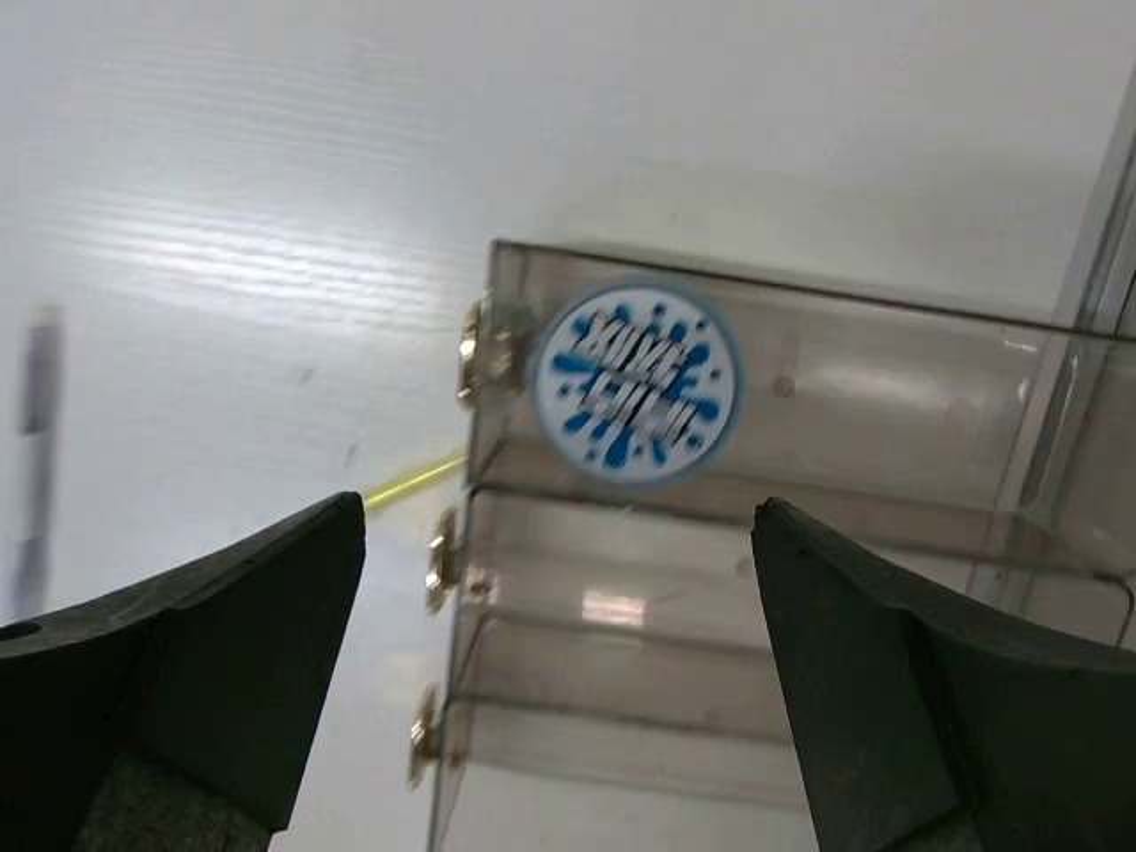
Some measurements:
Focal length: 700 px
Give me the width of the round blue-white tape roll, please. 62 mm
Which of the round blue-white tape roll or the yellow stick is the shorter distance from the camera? the round blue-white tape roll
